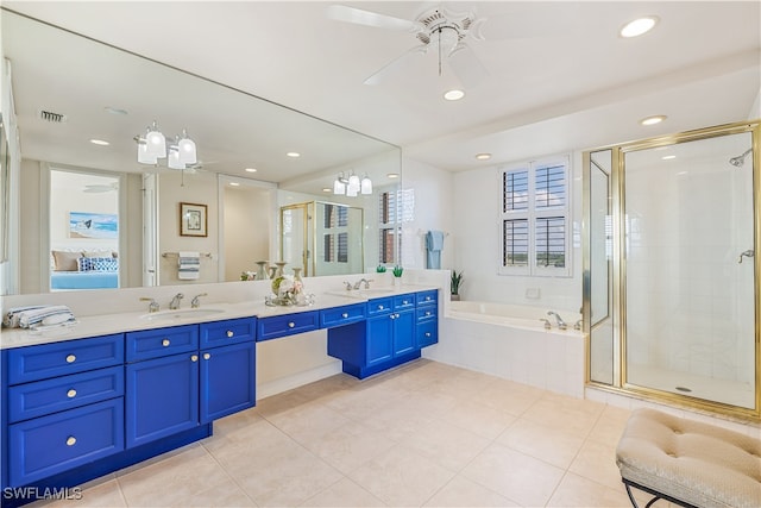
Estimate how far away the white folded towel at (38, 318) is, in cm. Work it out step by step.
Endpoints: (3, 319), (73, 314)
True size ≈ 37.6 cm
Size in pixels = √((73 - 3)² + (319 - 314)²) = 70 px
Focal length ≈ 340 px
Distance from the camera = focal length · true size / size in pixels = 340 · 37.6 / 70 = 182.6 cm
